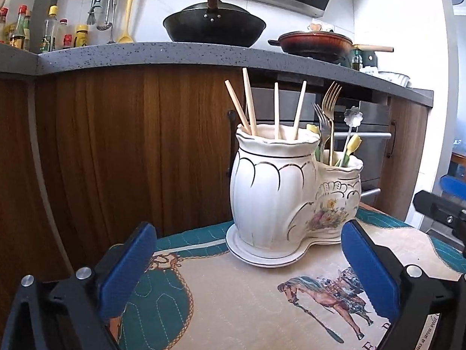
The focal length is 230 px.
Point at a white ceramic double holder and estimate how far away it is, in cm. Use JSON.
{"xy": [291, 203], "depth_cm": 20.8}
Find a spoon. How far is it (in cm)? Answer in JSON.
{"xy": [129, 2], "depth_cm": 70.1}
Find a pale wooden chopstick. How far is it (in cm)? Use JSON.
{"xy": [244, 118], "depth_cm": 24.2}
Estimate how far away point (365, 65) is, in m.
1.064
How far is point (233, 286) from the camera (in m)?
0.215
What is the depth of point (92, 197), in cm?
41.4
